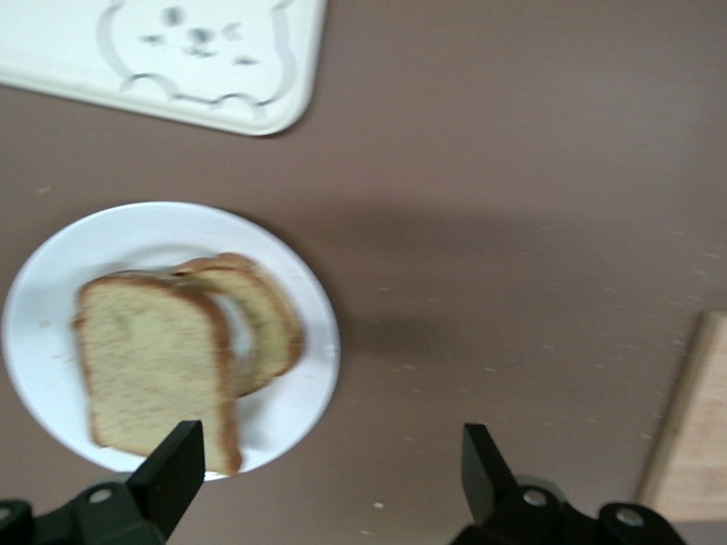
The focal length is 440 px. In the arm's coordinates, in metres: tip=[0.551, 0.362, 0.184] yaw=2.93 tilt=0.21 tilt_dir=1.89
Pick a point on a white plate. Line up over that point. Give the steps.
White plate: at (144, 235)
Where the gripper would land: (323, 280)
Error right in the image ≈ -0.118 m
Error up in the image ≈ 0.045 m
Image right, in the arm's axes = (cos(yaw), sin(yaw)) = (cos(2.93), sin(2.93)) = (-0.978, 0.210)
Image up, in the arm's axes = (-sin(yaw), cos(yaw)) = (-0.210, -0.978)
Move = error right × image right + error up × image up = -0.118 × (-0.978, 0.210) + 0.045 × (-0.210, -0.978) = (0.106, -0.069) m
Target = tip + move = (0.551, 0.362) + (0.106, -0.069) = (0.657, 0.293) m
Length of the move = √(0.106² + (-0.069)²) = 0.126 m
Lined up to begin with (within 0.02 m)? 0.126 ≥ 0.02, so no
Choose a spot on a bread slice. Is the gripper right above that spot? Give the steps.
Bread slice: at (157, 358)
Where the gripper would land: (323, 280)
Error right in the image ≈ -0.109 m
Error up in the image ≈ -0.029 m
Image right, in the arm's axes = (cos(yaw), sin(yaw)) = (cos(2.93), sin(2.93)) = (-0.978, 0.210)
Image up, in the arm's axes = (-sin(yaw), cos(yaw)) = (-0.210, -0.978)
Move = error right × image right + error up × image up = -0.109 × (-0.978, 0.210) + (-0.029) × (-0.210, -0.978) = (0.113, 0.005) m
Target = tip + move = (0.551, 0.362) + (0.113, 0.005) = (0.664, 0.367) m
Length of the move = √(0.113² + 0.005²) = 0.113 m
Lined up (within 0.02 m)? 0.113 ≥ 0.02, so no
